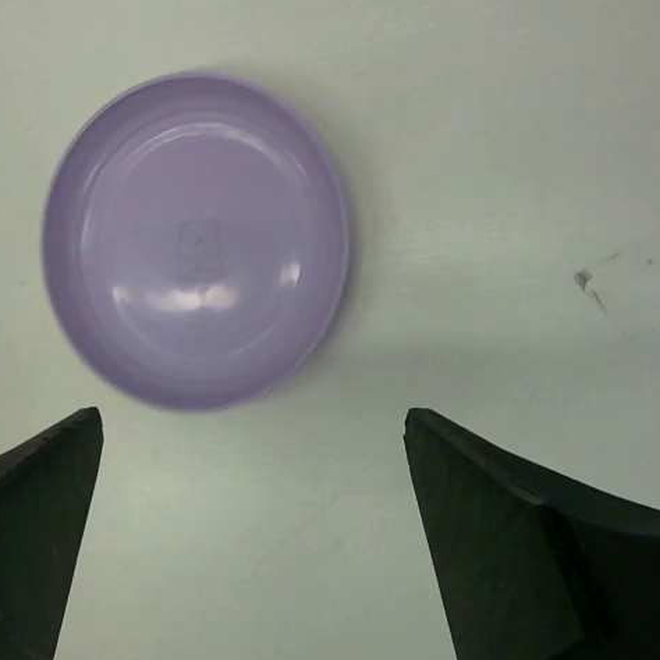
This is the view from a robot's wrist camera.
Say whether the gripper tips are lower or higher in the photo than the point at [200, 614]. In the photo, the gripper tips appear higher than the point at [200, 614].
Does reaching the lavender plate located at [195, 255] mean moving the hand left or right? That's left.
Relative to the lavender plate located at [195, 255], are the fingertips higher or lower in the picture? In the picture, the fingertips appear lower than the lavender plate located at [195, 255].
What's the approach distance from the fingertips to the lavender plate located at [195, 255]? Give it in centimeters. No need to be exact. It's 18 centimeters.
